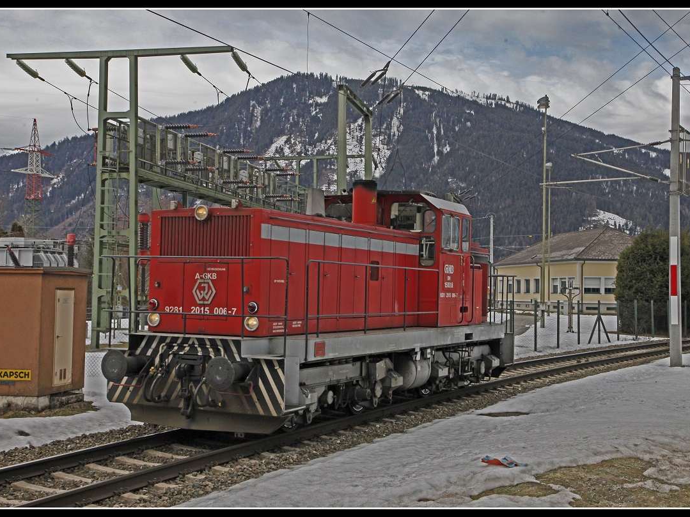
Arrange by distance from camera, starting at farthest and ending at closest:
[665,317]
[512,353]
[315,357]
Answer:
[665,317] → [512,353] → [315,357]

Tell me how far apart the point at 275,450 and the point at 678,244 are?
12790 millimetres

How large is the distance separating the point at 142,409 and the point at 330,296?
307 centimetres

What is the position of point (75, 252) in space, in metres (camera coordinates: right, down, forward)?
(-5.31, -0.13, 12.36)

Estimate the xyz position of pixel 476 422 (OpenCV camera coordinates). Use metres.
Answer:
(1.98, 2.48, 9.48)

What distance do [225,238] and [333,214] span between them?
312 centimetres

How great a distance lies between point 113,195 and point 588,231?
4388 cm

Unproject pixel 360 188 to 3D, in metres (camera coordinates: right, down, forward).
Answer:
(0.26, -1.17, 10.56)

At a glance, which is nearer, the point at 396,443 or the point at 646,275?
the point at 396,443

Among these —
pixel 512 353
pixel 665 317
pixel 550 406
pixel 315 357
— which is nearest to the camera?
pixel 315 357

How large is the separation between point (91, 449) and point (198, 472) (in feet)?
4.37

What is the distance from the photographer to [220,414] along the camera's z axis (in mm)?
7871

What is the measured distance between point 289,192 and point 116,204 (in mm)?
19347

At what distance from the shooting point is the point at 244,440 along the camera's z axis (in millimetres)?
8339

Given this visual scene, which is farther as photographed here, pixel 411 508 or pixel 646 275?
pixel 646 275

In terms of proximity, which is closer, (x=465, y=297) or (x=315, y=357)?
(x=315, y=357)

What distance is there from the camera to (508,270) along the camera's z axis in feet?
182

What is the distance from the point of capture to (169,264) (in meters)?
8.85

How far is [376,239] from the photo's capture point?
10.4 metres

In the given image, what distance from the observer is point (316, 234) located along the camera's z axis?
928 centimetres

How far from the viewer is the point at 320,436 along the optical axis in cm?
868

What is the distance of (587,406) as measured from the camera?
1079 cm

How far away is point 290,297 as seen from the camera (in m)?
8.73
